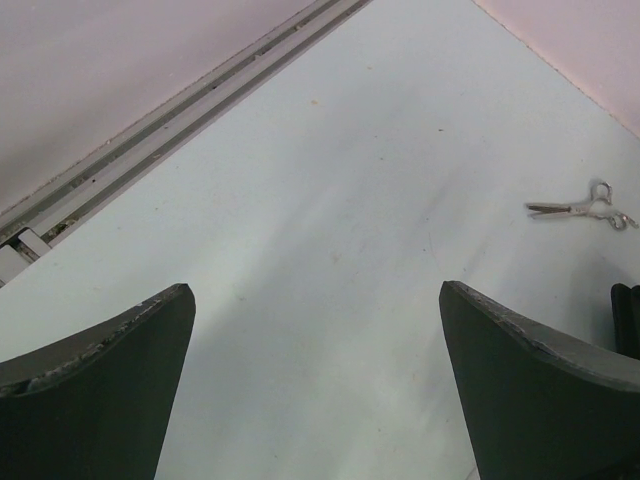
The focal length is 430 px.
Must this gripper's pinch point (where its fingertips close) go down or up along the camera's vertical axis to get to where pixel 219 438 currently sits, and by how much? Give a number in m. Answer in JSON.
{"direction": "down", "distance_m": 0.123}

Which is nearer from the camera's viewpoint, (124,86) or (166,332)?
(166,332)

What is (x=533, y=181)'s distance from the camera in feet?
1.660

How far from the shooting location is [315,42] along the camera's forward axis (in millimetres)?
490

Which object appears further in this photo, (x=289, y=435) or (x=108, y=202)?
(x=108, y=202)

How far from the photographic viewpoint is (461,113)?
0.514 meters

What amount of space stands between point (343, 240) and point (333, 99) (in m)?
0.163

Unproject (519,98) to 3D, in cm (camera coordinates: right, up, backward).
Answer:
(26.1, 18.5, -56.0)

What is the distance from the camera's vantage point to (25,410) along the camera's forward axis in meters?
0.065

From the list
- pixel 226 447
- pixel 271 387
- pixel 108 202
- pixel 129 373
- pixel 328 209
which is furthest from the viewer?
pixel 328 209

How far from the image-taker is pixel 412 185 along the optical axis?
449 mm

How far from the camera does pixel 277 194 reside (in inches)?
15.63

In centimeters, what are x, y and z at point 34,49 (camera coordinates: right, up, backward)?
(-18.6, 12.4, -27.7)

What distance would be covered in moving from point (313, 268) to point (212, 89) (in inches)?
8.90

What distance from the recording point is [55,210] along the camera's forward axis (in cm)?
35.9

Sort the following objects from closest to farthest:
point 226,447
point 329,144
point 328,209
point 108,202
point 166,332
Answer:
point 166,332
point 226,447
point 108,202
point 328,209
point 329,144

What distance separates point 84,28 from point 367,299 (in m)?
0.300

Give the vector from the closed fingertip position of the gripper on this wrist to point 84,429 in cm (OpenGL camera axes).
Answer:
(-4.3, -1.7, 6.8)

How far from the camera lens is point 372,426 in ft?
1.121

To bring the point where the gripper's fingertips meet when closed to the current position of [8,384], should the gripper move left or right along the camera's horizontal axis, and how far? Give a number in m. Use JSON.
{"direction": "left", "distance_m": 0.047}

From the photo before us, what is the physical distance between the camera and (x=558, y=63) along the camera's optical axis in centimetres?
61.3

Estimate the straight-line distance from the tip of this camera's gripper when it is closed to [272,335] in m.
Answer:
0.209

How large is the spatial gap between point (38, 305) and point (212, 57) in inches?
11.71

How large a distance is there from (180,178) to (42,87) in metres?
0.118

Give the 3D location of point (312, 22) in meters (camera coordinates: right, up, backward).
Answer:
(-0.009, 0.266, -0.525)

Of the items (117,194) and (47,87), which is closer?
(47,87)

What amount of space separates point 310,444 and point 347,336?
8.9 centimetres
